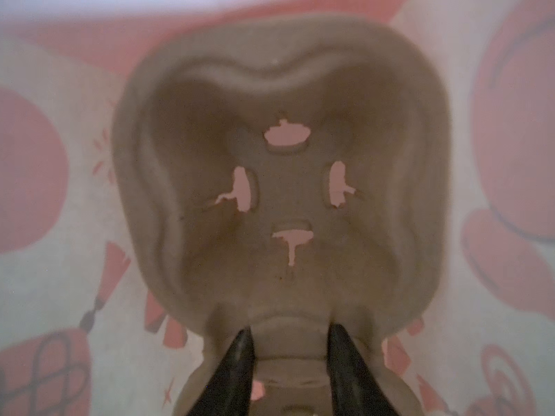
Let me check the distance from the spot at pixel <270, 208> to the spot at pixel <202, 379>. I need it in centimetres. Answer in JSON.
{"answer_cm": 7.5}

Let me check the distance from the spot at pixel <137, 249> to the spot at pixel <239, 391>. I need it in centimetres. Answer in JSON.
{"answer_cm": 7.8}

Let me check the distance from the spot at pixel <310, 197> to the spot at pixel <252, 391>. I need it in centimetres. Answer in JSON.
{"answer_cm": 8.3}

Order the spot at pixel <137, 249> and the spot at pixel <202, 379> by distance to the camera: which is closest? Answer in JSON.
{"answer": "spot at pixel <202, 379>"}

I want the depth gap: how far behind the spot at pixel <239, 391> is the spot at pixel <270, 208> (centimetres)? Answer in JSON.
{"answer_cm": 5.9}

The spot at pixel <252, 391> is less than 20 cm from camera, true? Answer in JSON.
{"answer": true}

